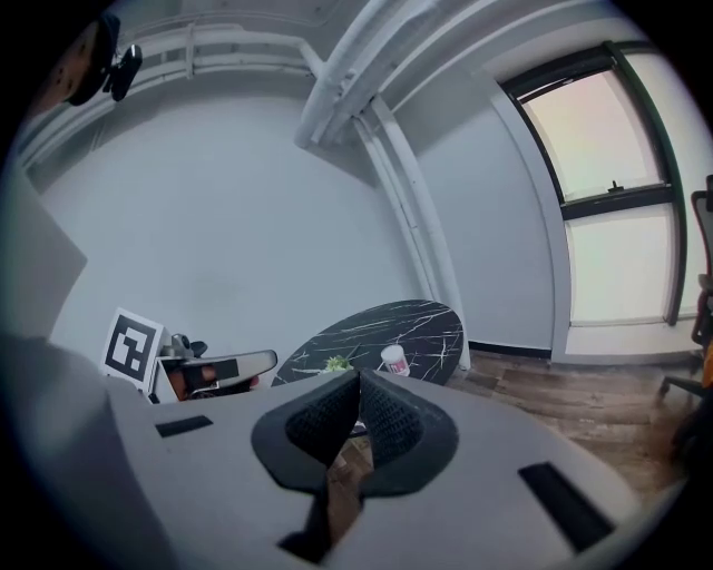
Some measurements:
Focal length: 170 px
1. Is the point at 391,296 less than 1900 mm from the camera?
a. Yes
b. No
a
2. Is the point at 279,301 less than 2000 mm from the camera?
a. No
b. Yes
b
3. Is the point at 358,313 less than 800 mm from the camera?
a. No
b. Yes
a
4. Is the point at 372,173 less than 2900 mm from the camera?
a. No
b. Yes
b
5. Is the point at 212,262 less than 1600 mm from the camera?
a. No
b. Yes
b
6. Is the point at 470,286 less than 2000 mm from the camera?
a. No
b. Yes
b
